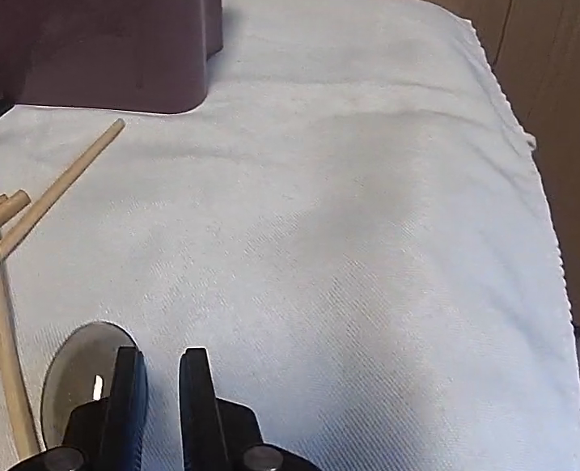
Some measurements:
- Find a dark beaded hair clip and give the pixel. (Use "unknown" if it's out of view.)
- unknown
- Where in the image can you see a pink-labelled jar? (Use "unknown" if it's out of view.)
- unknown
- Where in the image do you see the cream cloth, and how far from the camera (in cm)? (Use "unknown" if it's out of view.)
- (324, 186), 20.9 cm
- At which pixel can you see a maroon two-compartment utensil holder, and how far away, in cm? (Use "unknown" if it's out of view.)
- (74, 8), 19.0 cm
